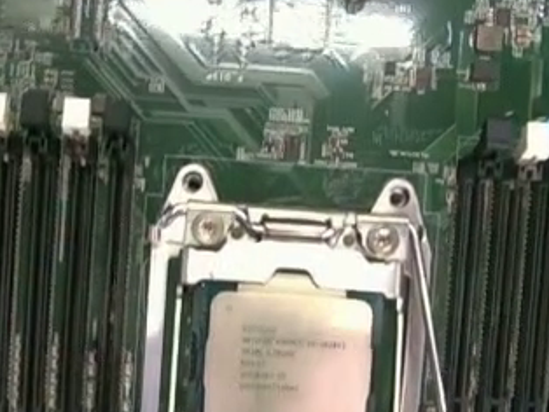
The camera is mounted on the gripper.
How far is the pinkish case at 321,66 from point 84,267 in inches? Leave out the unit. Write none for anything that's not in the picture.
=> none
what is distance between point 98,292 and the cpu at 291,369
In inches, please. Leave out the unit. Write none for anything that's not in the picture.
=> 2.2
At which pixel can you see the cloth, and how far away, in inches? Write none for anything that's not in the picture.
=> none
